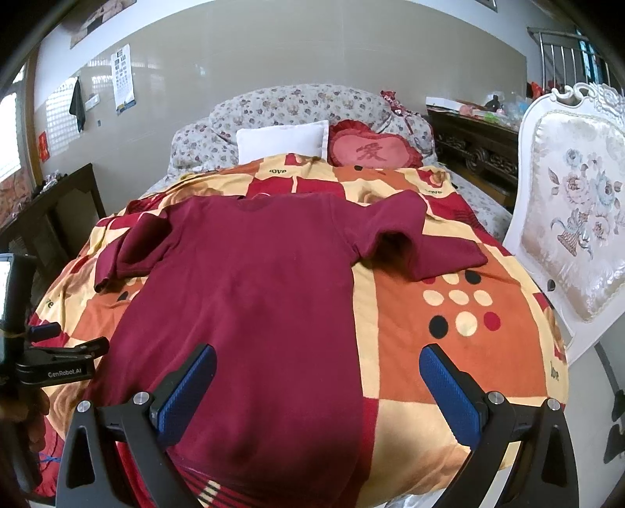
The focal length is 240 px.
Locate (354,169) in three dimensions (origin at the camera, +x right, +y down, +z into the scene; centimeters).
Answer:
(12.6, -34.0, 70.4)

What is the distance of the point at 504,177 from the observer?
2.435 ft

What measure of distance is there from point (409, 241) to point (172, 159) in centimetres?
121.3

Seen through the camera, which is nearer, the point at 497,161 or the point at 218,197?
the point at 218,197

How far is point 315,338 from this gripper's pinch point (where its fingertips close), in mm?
139

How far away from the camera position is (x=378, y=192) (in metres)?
0.590

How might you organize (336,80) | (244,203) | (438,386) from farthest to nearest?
(336,80) > (244,203) > (438,386)

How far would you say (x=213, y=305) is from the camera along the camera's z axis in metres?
0.303

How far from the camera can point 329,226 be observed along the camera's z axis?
0.406 metres

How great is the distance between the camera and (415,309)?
1.030ft

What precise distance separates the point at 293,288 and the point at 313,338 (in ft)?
0.276

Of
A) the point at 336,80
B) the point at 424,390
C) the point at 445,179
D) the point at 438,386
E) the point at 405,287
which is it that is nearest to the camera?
the point at 438,386

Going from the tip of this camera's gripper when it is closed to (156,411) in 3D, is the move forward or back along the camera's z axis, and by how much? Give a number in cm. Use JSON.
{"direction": "back", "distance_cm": 7.2}

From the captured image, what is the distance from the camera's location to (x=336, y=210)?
1.430 feet

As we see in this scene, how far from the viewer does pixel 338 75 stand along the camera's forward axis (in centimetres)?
101.0

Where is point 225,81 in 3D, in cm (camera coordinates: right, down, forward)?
(-50.9, -111.7, 96.5)

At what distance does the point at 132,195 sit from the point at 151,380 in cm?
172.6

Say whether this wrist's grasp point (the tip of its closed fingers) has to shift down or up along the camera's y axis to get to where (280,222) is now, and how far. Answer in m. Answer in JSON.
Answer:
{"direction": "up", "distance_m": 0.132}

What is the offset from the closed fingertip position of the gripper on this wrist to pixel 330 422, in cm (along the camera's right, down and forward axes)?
(1.4, 9.4, 6.0)

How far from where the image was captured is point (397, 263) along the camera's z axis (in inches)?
15.08

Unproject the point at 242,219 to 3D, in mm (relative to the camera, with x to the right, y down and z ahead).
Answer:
(-134, -108, 430)

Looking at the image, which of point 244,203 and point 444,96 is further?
point 444,96

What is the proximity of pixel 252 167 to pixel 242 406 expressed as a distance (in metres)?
0.683

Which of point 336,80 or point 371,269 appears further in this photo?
point 336,80

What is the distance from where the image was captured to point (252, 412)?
0.646 ft

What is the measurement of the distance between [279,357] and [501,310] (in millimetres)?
312

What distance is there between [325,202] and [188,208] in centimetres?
29.6
